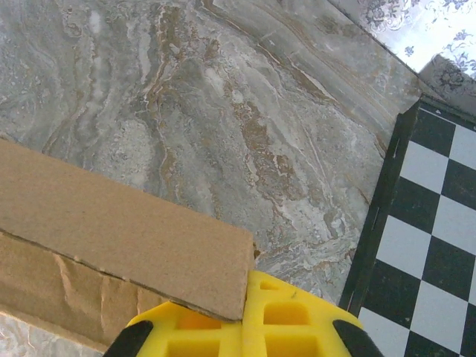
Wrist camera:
> Alignment to the cardboard seen at (94,249), two components please: lateral and vertical. Answer in cm. Just the number. Use signs: + is right and down.
[-3.7, -2.5]
> Alignment to the pale marble seen at (247,111), two components please: lateral and vertical. Answer in cm. Just the number. Count right and down as positive.
[0.9, -0.4]
> Alignment to the checkerboard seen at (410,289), two components please: lateral and vertical. Answer in cm. Just the number. Positive means right and down.
[13.5, 10.4]
> Range to the cardboard seen at (94,249) in cm? Just the number.
7.2
> Give me the range from the camera to the pale marble seen at (247,111). Answer in cm. Just the number.
31.2
